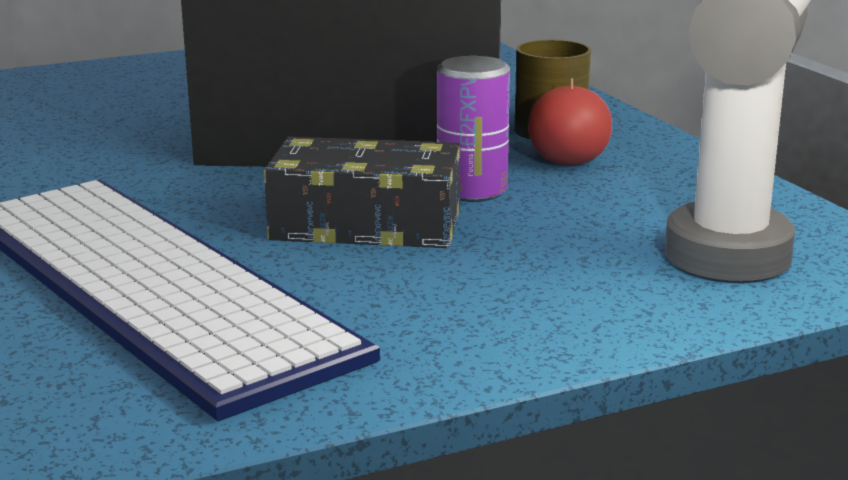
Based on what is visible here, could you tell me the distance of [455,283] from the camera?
1.023m

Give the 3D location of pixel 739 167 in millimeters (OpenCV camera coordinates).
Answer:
(244, -56, 1002)

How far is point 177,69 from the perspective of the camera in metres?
1.614

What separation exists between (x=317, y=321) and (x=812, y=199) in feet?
1.695

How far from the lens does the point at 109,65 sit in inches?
64.31

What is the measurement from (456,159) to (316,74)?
7.88 inches

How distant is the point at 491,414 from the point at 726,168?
30.0cm

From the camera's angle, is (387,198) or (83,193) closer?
(387,198)

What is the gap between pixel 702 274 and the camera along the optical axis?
102.4cm

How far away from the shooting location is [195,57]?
1.240m

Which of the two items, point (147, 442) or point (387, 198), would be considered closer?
point (147, 442)

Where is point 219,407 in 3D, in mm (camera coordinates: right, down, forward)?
(-130, 107, 824)

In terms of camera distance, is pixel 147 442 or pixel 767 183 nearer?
pixel 147 442

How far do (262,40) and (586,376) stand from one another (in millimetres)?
519

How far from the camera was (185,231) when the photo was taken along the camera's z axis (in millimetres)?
1088

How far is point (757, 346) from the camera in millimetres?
927

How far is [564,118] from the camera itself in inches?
48.55

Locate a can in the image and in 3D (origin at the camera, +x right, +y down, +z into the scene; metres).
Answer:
[476,122], at (0.047, -0.105, 1.154)
